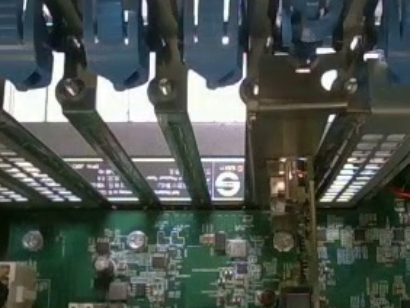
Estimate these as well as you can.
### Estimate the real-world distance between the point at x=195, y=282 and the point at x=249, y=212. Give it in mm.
Straight line: 35 mm.

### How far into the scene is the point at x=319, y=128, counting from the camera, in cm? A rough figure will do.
About 13 cm from the camera.

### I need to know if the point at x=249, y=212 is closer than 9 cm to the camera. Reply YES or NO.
NO

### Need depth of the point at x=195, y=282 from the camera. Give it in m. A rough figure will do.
Approximately 0.22 m.

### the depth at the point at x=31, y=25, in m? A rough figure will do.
Estimated at 0.12 m.

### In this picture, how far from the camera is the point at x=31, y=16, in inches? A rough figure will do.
Around 5 in.

